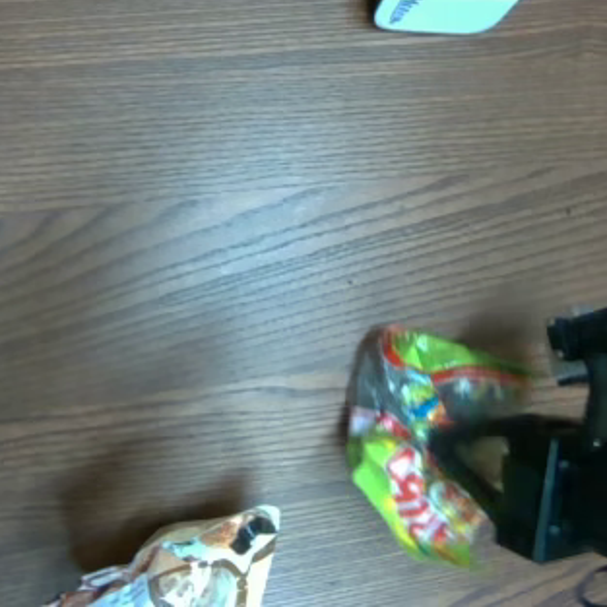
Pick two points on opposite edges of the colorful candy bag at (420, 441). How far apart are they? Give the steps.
Physical size: about 12.5 cm
Edge pixels: (393, 531), (451, 344)
Apparent size = sqrt((451 - 393)^2 + (531 - 344)^2) = 196 px
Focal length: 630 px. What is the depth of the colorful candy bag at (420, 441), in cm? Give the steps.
Depth = focal length * physical size / apparent size = 630 * 12.5 / 196 = 40.2 cm
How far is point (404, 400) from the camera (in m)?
0.40
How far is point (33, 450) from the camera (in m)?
0.38
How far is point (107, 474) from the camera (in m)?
0.39
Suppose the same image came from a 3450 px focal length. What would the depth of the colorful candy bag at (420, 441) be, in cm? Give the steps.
Depth = focal length * physical size / apparent size = 3450 * 12.5 / 196 = 220.0 cm
